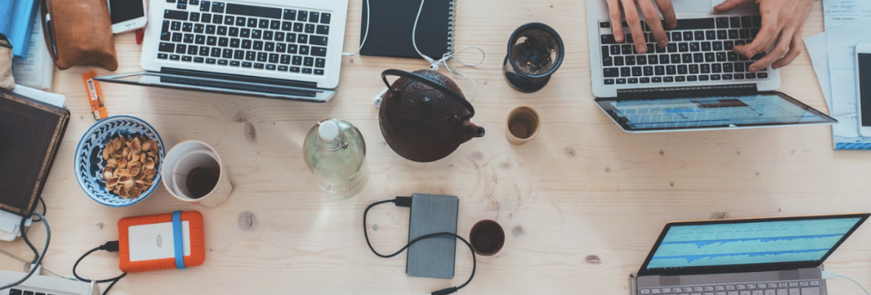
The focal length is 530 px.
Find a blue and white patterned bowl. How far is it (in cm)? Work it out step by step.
Position in the image: (96, 161)
Opposite edges: (91, 198), (132, 116)
Span in the image = sqrt((132 - 91)**2 + (198 - 116)**2) = 92 px
Physical span ~ 14.4 cm
Depth = focal length * physical span / span in the image = 530 * 14.4 / 92 = 83.0 cm
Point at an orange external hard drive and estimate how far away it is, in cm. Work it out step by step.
Position in the image: (161, 242)
Opposite edges: (119, 247), (204, 237)
Span in the image = sqrt((204 - 119)**2 + (247 - 237)**2) = 86 px
Physical span ~ 14.1 cm
Depth = focal length * physical span / span in the image = 530 * 14.1 / 86 = 86.9 cm
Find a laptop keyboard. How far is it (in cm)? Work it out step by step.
Position in the image: (683, 53)
Opposite edges: (603, 60), (763, 53)
Span in the image = sqrt((763 - 603)**2 + (60 - 53)**2) = 160 px
Physical span ~ 27.5 cm
Depth = focal length * physical span / span in the image = 530 * 27.5 / 160 = 91.1 cm
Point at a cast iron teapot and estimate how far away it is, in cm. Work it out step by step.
Position in the image: (425, 116)
Opposite edges: (381, 78), (468, 140)
Span in the image = sqrt((468 - 381)**2 + (140 - 78)**2) = 107 px
Physical span ~ 14.2 cm
Depth = focal length * physical span / span in the image = 530 * 14.2 / 107 = 70.3 cm
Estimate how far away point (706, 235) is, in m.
0.84
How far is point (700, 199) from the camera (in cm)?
91.7
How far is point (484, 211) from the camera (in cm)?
89.9
